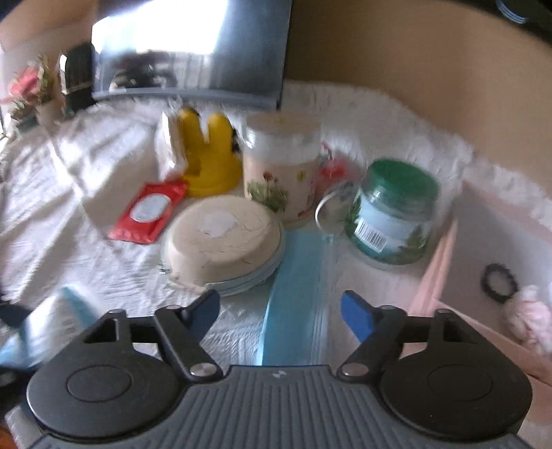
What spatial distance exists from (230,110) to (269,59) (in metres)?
0.165

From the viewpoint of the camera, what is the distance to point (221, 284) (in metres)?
0.172

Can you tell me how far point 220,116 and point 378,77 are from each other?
0.244 metres

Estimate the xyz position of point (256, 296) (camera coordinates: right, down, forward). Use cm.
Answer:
(-1.7, 4.9, 19.5)

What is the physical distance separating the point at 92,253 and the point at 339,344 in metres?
0.249

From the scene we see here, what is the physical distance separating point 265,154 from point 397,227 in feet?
0.406

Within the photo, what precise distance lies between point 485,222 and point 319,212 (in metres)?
0.200

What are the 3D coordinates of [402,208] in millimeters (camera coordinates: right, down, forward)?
(94, -19, 181)

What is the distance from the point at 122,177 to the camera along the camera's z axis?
29.0cm

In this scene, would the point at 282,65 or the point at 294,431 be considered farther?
the point at 282,65

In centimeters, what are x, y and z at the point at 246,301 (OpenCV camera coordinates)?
(-2.5, 5.2, 19.2)

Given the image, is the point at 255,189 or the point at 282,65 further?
the point at 282,65

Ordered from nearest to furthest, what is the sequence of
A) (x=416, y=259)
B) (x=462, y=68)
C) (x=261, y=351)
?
1. (x=261, y=351)
2. (x=416, y=259)
3. (x=462, y=68)

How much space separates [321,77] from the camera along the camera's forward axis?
36.7 centimetres

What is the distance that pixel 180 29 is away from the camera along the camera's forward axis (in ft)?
1.021

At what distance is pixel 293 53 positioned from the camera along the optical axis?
36.9 centimetres

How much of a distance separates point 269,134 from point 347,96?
19.2 cm

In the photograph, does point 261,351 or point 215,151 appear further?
point 215,151

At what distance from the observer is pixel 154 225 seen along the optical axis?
0.246 m

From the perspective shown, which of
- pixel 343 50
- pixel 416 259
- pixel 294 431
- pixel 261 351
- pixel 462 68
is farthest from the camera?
pixel 343 50

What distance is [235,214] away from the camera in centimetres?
20.9

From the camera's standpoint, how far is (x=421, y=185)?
0.608 feet

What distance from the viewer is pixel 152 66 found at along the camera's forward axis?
0.392 metres
